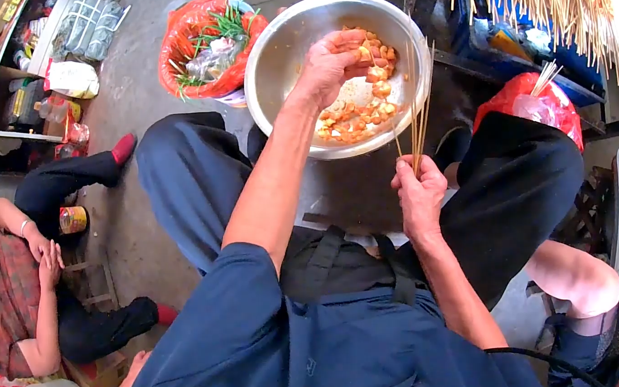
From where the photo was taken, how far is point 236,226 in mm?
328

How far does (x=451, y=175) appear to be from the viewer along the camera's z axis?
53.1 centimetres

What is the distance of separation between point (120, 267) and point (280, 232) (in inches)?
36.46

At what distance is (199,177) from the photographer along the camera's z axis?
336mm

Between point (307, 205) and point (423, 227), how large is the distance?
46.6 cm

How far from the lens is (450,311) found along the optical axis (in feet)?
1.042

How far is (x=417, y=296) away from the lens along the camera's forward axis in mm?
320

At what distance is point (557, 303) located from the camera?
0.312 m

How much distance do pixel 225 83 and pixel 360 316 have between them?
19.94 inches

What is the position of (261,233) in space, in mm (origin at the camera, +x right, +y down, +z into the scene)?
(-57, 47, 327)

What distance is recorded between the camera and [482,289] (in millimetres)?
364

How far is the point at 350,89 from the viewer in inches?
20.78

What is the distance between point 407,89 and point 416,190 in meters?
0.217

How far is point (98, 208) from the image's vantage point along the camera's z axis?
2.925 feet

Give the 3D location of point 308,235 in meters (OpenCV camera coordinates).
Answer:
(-0.001, 0.065, 0.431)

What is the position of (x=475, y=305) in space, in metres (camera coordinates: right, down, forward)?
(0.226, 0.150, 0.307)
